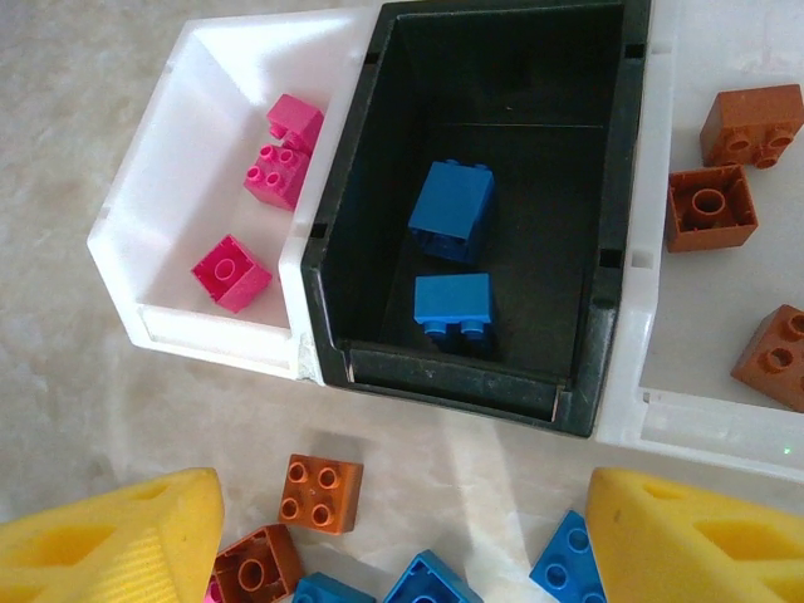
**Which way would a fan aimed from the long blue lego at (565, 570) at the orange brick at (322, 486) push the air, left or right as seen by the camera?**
left

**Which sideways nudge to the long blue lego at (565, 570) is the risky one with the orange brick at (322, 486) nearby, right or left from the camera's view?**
left

